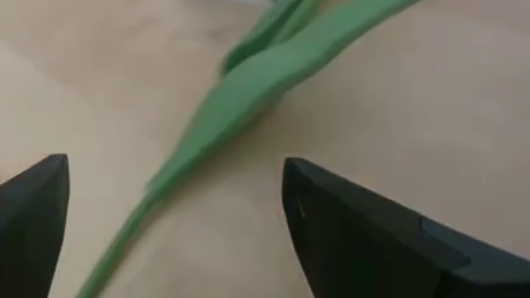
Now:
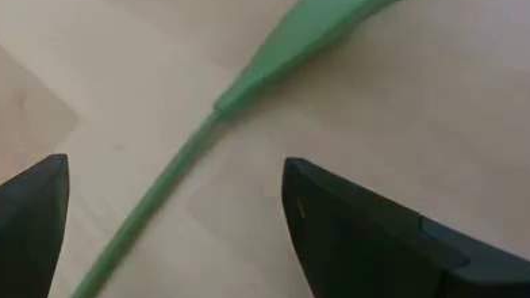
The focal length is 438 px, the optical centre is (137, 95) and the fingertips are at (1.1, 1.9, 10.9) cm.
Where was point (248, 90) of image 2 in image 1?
[176, 172]
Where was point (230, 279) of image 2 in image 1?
out of view
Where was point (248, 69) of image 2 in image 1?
[179, 148]
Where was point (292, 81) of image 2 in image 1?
[222, 156]
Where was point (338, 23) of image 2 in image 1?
[258, 99]
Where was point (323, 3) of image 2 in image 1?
[242, 81]
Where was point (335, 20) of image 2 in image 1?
[255, 97]
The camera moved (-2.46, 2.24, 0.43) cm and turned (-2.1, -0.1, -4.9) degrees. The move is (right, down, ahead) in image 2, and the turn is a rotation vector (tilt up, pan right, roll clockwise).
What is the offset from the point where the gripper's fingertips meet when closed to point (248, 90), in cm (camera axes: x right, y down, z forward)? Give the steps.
Match in image 1: (176, 172)
Lens distortion: small
Without the rotation = (176, 172) rotated by (2.1, 0.1, 4.9) degrees = (171, 159)
Parallax in x = 171 - 248 = -77 px
Pixels from centre = 171 - 137 = 34 px
Depth = (focal length · move right - pixels from centre · move ahead) / parallax = (438 · (-2.46) - 34 · 0.43) / (-77) = (-1077.48 - 14.62) / (-77) = -1092.1 / (-77) = 14.2 cm
Right of the camera = (x - centre x) · depth / focal length = (248 - 137) · 14.2 / 438 = 3.6 cm
Down from the camera = (y - centre y) · depth / focal length = (90 - 95) · 14.2 / 438 = -0.2 cm
Offset = (right, down, depth) - fingertips = (3.6, -0.2, 14.2) - (1.1, 1.9, 10.9) = (2.5, -2.1, 3.3) cm
Between the fingers? no
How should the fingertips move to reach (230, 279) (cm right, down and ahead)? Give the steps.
Match in image 1: out of view, so can't triangulate
Estimated depth ≈ 12.0 cm
Right of the camera = (x - centre x) · depth / focal length = (230 - 137) · 12.0 / 438 = 2.5 cm
Down from the camera = (y - centre y) · depth / focal length = (279 - 95) · 12.0 / 438 = 5.0 cm
Offset = (right, down, depth) - fingertips = (2.5, 5.0, 12.0) - (1.1, 1.9, 10.9) = (1.4, 3.1, 1.1) cm
Between the fingers? no
